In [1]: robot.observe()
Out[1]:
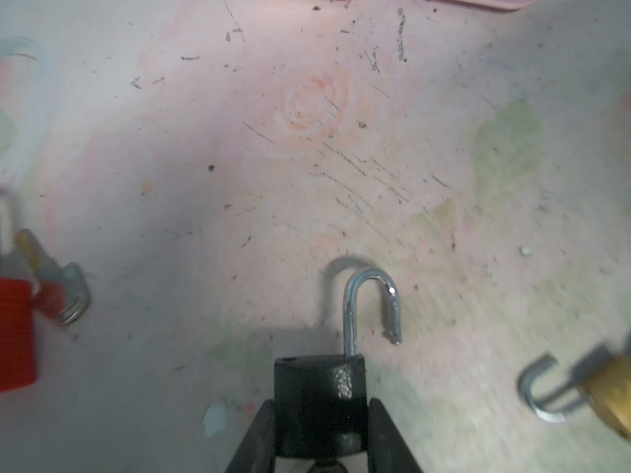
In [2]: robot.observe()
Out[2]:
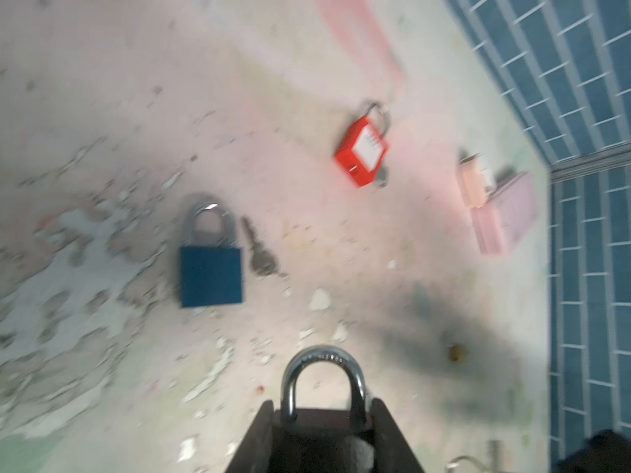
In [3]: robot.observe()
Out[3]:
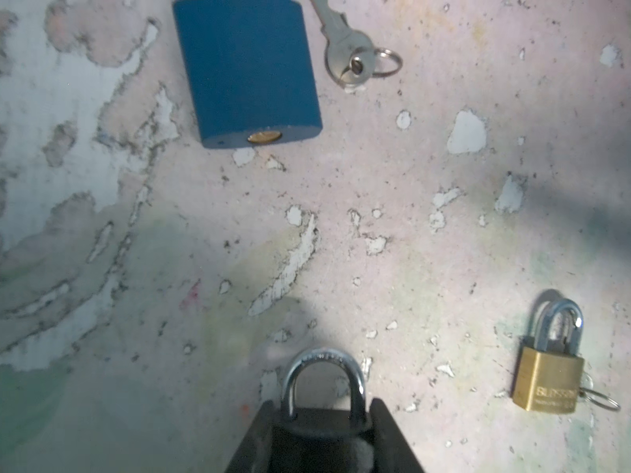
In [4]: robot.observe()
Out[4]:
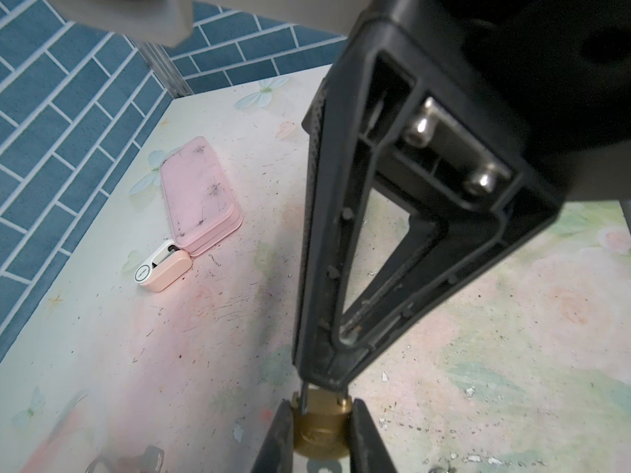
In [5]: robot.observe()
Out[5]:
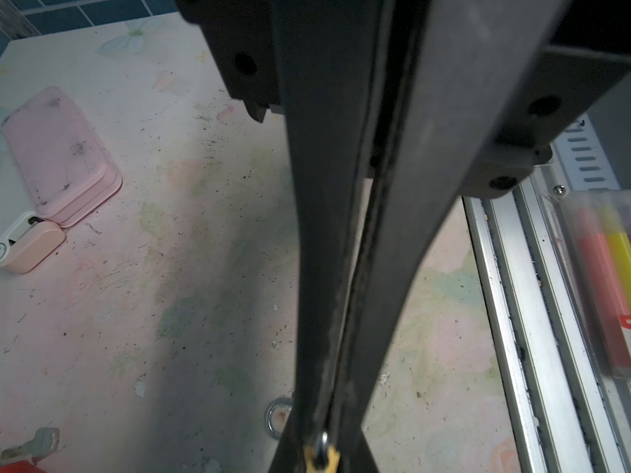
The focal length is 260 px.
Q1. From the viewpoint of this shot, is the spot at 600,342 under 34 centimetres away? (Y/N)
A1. Y

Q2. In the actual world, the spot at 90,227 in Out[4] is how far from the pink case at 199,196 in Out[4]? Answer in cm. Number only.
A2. 26.1

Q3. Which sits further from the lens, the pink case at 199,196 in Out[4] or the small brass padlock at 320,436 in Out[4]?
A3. pink case

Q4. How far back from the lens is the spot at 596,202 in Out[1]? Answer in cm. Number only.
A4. 11.1

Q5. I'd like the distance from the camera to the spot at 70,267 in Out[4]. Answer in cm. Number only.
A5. 43.2

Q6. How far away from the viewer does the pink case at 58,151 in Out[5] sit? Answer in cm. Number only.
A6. 32.6

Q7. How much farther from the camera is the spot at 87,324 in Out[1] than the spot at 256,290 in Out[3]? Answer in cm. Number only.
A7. 2.9

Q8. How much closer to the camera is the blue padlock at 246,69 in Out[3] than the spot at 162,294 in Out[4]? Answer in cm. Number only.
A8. 25.9

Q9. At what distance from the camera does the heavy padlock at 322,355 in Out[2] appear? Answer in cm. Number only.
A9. 8.7

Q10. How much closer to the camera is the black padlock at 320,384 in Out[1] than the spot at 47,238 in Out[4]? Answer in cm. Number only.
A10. 36.7

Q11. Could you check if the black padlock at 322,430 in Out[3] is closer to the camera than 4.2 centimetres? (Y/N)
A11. N

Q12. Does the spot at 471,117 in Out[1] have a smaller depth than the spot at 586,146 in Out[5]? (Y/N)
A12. Y

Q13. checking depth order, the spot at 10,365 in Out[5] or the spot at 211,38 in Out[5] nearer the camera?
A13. spot at 211,38 in Out[5]

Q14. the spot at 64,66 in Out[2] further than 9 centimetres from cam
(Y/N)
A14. Y

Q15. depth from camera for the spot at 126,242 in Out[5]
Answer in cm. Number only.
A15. 29.8

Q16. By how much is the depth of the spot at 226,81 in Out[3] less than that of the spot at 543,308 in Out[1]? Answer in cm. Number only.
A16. 2.5

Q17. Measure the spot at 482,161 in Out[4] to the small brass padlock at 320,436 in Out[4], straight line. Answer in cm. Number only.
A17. 8.8

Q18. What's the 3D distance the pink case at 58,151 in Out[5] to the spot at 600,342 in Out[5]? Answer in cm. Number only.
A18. 56.3

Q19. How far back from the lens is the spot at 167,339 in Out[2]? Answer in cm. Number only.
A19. 15.5

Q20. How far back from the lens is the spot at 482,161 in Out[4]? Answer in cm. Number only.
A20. 6.4

